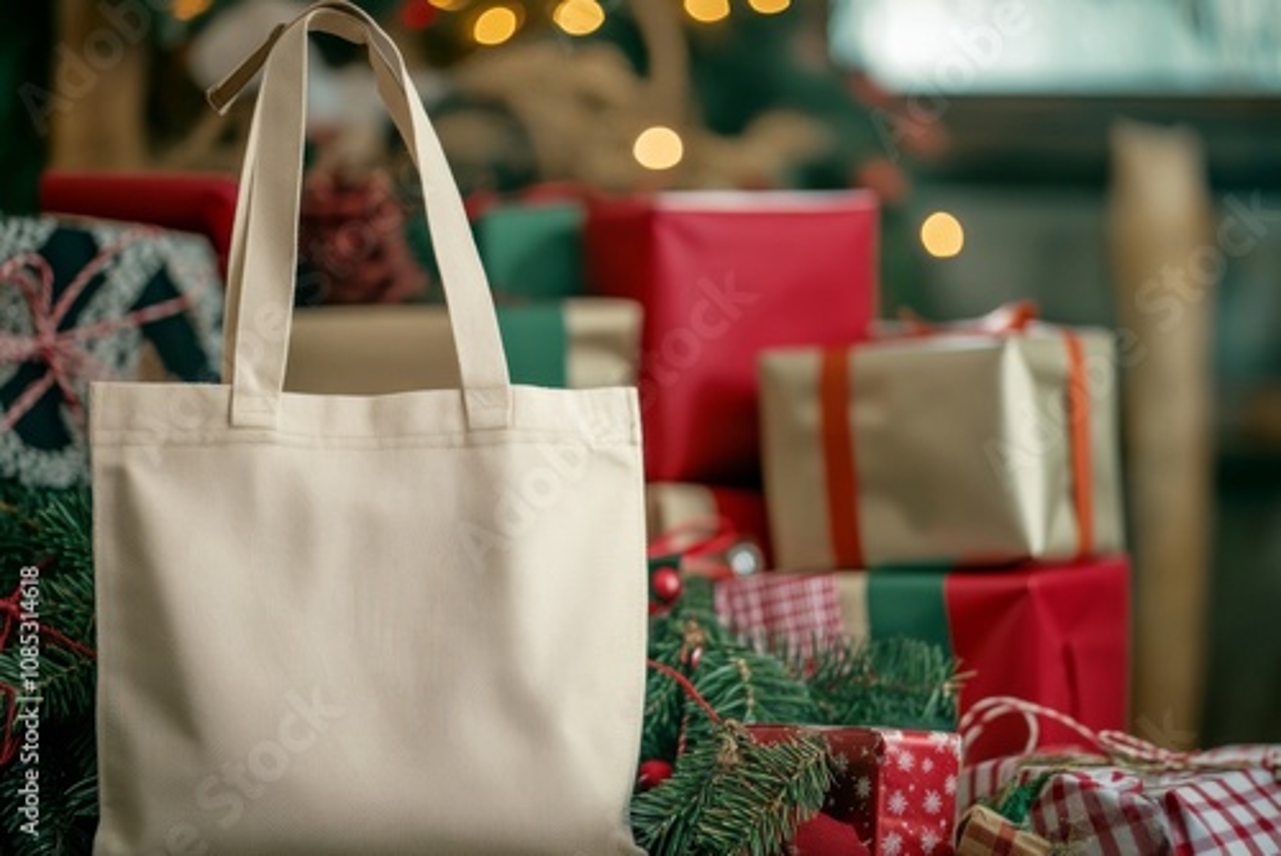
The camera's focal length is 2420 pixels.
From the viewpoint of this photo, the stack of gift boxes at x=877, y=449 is one hundred eighty-five centimetres away.
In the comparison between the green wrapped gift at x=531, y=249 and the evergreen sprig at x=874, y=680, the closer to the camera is the evergreen sprig.
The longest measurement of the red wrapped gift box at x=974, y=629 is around thirty-one centimetres.
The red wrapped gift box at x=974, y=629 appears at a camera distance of one hundred eighty centimetres.
